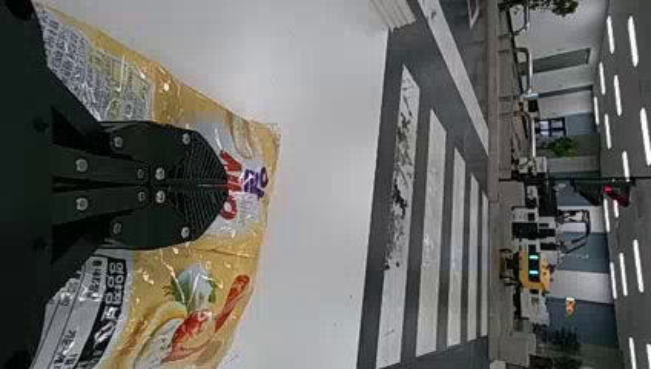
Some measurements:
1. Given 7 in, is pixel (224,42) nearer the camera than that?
No
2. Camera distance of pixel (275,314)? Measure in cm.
That's 31.4 cm.
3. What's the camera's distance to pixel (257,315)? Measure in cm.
The camera is 29.5 cm from pixel (257,315).
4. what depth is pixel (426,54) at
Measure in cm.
Depth: 320.6 cm.
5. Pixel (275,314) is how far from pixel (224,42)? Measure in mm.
Around 248 mm, point to point.
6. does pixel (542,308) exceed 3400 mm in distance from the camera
Yes
